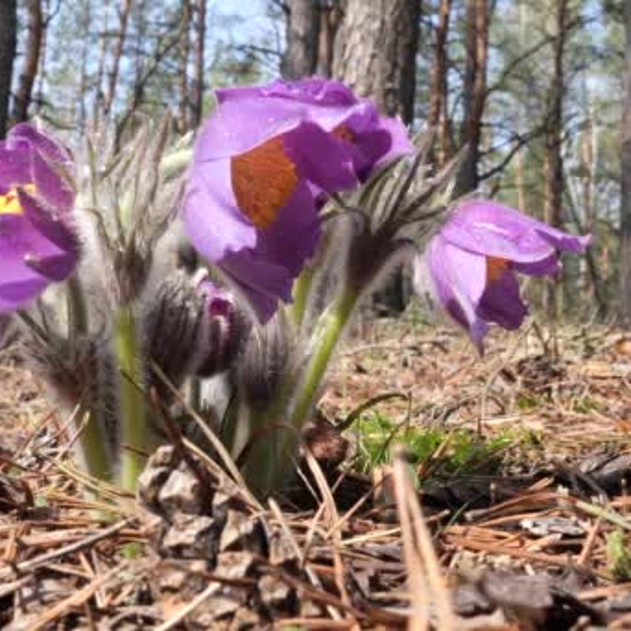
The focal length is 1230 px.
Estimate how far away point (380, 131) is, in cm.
33.6
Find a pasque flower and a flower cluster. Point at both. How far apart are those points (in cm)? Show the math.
Pasque flower: pixel (279, 178), depth ≈ 32.8 cm
Flower cluster: pixel (246, 273), depth ≈ 32.3 cm
Gap across the image ≈ 2.7 cm
Depth gap = 32.8 − 32.3 = 0.5 cm
Distance = √(gap across the image² + depth gap²) = √(2.7² + 0.5²) = 2.7 cm
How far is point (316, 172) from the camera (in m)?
0.324
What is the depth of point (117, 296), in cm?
33.6
